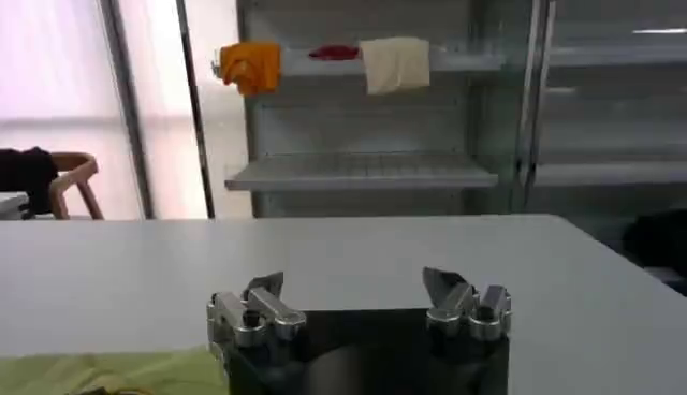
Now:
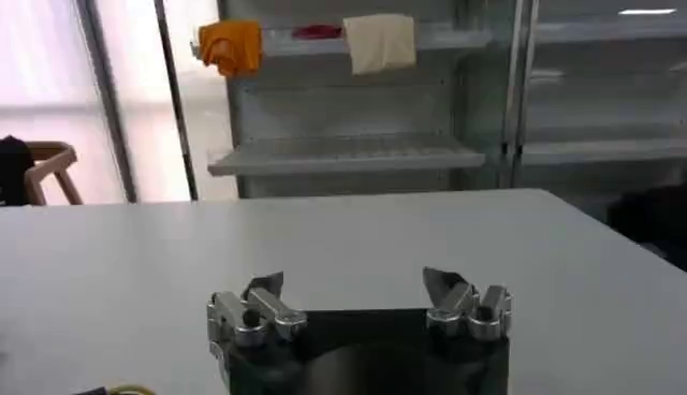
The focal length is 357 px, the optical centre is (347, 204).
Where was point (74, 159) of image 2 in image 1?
[96, 170]
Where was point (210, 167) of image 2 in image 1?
[227, 182]
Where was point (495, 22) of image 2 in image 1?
[509, 46]
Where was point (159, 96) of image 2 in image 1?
[180, 111]
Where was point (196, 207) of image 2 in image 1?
[212, 225]
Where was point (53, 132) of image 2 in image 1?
[72, 143]
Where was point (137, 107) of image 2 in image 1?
[158, 122]
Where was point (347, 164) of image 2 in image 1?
[360, 182]
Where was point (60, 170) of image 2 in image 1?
[82, 180]
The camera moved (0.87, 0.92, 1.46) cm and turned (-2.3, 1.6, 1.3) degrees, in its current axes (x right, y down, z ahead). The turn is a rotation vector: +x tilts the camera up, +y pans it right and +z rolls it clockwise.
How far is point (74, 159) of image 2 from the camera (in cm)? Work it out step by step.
Match in image 1: (96, 170)
Lens distortion: small
With the camera's turn undone = (96, 170) rotated by (2.3, -1.6, -1.3) degrees = (79, 161)
Disparity in x = 79 - 74 = 5 px, too small to triangulate
Depth: about 154.1 cm
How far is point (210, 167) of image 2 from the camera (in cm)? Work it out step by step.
Match in image 1: (227, 182)
Lens distortion: small
With the camera's turn undone = (227, 182) rotated by (2.3, -1.6, -1.3) degrees = (215, 170)
Disparity in x = 215 - 210 = 5 px, too small to triangulate
Depth: about 117.8 cm
